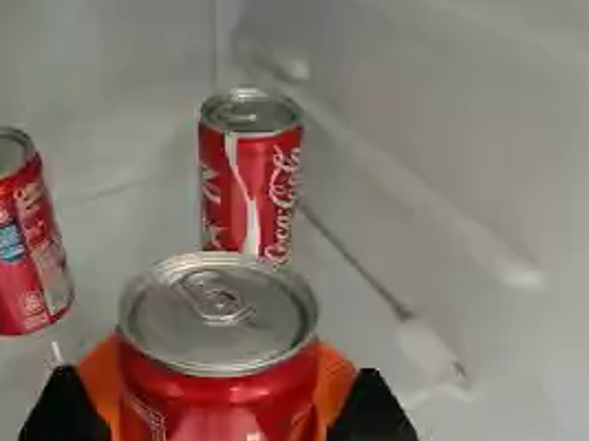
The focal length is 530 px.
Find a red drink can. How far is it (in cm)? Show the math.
Pixel: (250, 126)
Opposite edges: (199, 176), (301, 176)
Apparent size = 301 - 199 = 102 px
Actual size ≈ 5.6 cm
Distance from the camera = focal length * actual size / apparent size = 530 * 5.6 / 102 = 29.1 cm
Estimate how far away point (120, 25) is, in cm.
38.7
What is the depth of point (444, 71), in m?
0.23
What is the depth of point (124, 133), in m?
0.43
